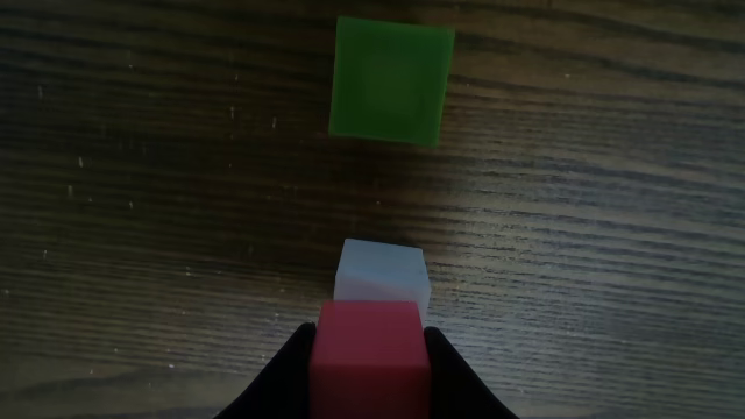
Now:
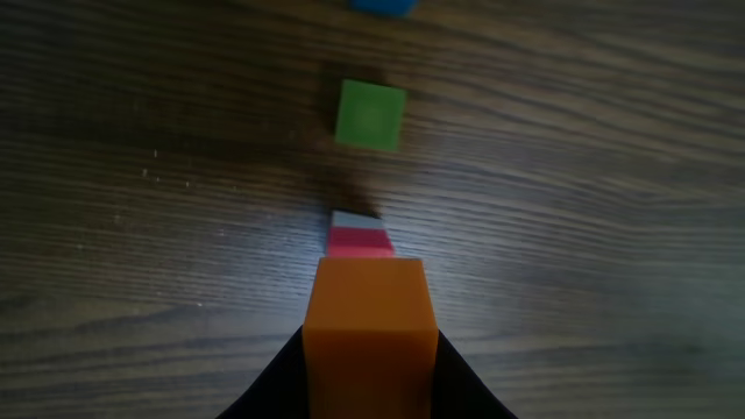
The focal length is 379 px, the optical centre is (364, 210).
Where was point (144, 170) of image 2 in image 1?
[70, 187]
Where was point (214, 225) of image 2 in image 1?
[175, 261]
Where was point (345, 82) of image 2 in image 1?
[340, 22]
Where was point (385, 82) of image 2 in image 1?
[418, 21]
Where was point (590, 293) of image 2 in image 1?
out of view
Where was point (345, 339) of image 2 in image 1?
moved
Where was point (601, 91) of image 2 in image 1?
out of view
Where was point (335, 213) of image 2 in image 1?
[348, 242]
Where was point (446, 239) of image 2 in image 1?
[526, 277]
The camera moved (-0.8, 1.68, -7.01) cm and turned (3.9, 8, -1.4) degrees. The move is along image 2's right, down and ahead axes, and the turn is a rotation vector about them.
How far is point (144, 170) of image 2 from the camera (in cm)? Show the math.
Same point in image 1: (70, 187)
Lens distortion: small
Corrected for the turn = (70, 187) rotated by (-3.9, -8, 1.4) degrees = (-24, 203)
Shift in x = -24 - 144 = -168 px
Pixels from centre = -24 - 364 = -388 px
Depth = (focal length * move right - pixels from centre * move ahead) / shift = (379 * (-0.8) - (-388) * (-7.01)) / (-168) = (-303.2 - 2719.88) / (-168) = -3023.08 / (-168) = 18.0 cm
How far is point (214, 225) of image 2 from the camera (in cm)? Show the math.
Same point in image 1: (175, 261)
Lens distortion: small
Corrected for the turn = (175, 261) rotated by (-3.9, -8, 1.4) degrees = (99, 287)
Shift in x = 99 - 214 = -115 px
Pixels from centre = 99 - 364 = -265 px
Depth = (focal length * move right - pixels from centre * move ahead) / shift = (379 * (-0.8) - (-265) * (-7.01)) / (-115) = (-303.2 - 1857.65) / (-115) = -2160.85 / (-115) = 18.8 cm
